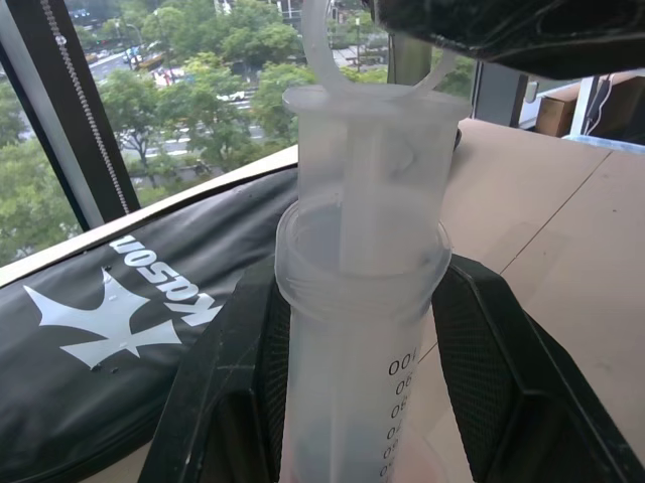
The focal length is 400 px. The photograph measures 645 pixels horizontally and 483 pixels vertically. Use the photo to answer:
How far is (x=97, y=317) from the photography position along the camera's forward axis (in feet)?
0.79

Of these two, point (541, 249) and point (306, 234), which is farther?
point (541, 249)

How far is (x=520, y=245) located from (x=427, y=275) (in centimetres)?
30.8

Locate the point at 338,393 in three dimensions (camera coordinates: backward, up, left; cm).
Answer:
(-9.4, -3.6, -0.4)

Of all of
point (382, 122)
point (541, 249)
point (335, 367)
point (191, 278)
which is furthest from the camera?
point (541, 249)

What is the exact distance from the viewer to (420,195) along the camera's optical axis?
0.256 ft

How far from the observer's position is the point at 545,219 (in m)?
0.38

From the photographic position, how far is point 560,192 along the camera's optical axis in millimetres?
412

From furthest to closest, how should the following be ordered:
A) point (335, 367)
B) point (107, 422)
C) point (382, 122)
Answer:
point (107, 422) → point (335, 367) → point (382, 122)

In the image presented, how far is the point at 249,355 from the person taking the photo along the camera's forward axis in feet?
0.20

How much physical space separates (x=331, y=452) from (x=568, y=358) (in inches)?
2.57

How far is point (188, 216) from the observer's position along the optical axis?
12.26 inches

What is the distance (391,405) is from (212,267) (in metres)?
0.20

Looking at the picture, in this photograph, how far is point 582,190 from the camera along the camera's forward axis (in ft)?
1.36

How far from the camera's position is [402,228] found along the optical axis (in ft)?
0.26

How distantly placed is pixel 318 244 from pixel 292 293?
11mm

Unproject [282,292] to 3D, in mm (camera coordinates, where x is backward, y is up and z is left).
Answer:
(-83, -10, 8)

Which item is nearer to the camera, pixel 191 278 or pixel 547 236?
pixel 191 278

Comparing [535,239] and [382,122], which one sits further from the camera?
[535,239]

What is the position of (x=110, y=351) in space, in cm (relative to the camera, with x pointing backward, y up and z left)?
(-22.4, -6.2, 12.0)

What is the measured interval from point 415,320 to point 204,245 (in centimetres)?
22.9

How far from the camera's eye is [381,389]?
94mm
